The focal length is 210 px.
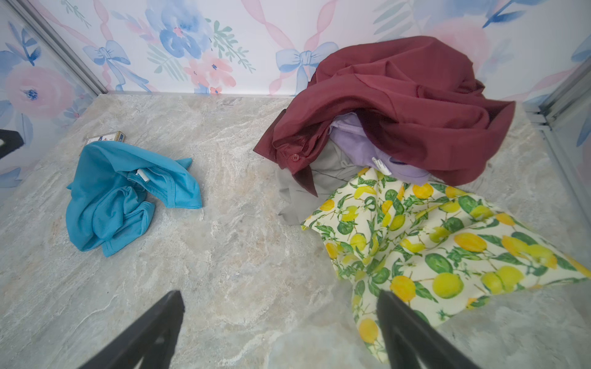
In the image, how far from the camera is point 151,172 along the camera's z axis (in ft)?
1.303

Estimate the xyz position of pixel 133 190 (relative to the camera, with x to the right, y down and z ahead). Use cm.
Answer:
(-28.6, 1.1, 40.5)

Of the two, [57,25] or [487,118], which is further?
[57,25]

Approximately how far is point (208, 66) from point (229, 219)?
39.7 centimetres

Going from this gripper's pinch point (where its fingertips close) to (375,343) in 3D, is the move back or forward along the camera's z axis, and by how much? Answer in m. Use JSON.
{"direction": "forward", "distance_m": 0.101}

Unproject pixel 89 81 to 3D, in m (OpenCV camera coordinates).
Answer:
(-0.602, -0.305, 0.655)

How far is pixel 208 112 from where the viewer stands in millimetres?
541

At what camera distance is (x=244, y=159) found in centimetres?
44.6

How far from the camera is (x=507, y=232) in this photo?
0.653ft

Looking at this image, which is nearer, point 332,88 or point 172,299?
point 172,299

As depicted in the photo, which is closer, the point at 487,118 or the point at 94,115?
the point at 487,118

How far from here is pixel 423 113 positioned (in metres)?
0.220

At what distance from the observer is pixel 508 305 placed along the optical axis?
263mm

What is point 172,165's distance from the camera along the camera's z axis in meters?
0.387

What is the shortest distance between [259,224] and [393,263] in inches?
8.53

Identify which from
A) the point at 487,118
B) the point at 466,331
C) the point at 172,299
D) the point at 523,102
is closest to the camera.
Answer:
the point at 172,299

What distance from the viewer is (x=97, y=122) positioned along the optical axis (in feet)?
1.933

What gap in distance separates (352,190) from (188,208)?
303 millimetres

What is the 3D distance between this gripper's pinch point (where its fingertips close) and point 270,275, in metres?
0.244

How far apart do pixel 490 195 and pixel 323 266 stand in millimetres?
295

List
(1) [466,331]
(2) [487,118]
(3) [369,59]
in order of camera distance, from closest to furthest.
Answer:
(2) [487,118]
(1) [466,331]
(3) [369,59]

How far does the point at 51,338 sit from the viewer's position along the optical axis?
0.322 metres

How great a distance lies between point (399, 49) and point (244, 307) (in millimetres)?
492

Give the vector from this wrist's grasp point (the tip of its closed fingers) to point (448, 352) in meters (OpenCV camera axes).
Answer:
(0.051, -0.004, -0.034)

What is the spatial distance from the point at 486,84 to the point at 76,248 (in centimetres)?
88.0

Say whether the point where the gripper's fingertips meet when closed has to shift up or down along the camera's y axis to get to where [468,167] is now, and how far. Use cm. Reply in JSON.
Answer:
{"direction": "up", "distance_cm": 6.6}

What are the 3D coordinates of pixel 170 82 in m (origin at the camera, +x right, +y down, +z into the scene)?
(-0.323, -0.282, 0.611)
